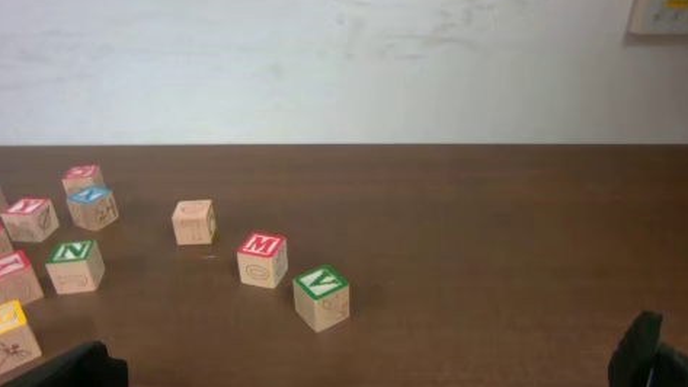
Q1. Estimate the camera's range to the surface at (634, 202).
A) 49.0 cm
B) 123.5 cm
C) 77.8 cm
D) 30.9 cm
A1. A

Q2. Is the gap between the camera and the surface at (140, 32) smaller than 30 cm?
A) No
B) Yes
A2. A

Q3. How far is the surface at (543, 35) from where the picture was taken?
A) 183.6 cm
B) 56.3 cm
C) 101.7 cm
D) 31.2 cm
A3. B

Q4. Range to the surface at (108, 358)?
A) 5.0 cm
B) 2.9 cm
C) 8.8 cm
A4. C

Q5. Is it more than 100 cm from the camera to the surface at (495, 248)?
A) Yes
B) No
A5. B

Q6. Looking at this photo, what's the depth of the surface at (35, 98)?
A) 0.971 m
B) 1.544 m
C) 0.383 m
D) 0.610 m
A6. D

